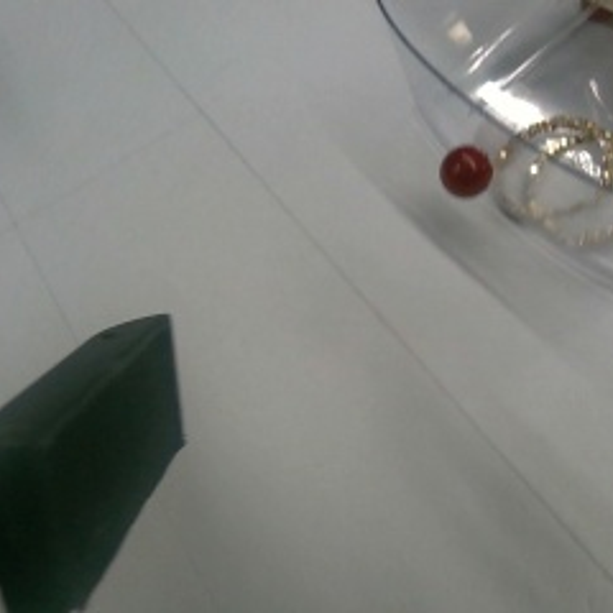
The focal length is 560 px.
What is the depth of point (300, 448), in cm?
17.5
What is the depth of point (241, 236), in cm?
21.5
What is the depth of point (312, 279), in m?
0.202
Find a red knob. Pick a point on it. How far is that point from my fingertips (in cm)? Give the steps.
Where the fingertips would meet: at (418, 338), depth ≈ 11.2 cm
Red knob: at (468, 167), depth ≈ 17.5 cm
Forward = object depth − fingertip depth = 17.5 − 11.2 = 6.3 cm
Right of the fingertips ≈ 2.1 cm
Down from the fingertips ≈ -5.0 cm
Distance = √(forward² + right² + down²) = √(6.3² + 2.1² + (-5.0)²) = 8.3 cm
